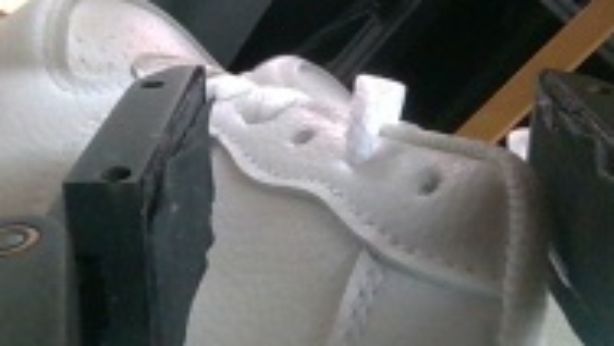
**Nearer to camera: point (387, 14), or point (86, 246)?**
point (86, 246)

**For my depth test, please say which of point (109, 164) and point (553, 8) is the farther object.**
point (553, 8)

**what is distance of point (174, 181) to the camera
(in centimeters)**
9.1 cm

**Which would the camera see as farther away: point (155, 145) or point (249, 57)?**
point (249, 57)

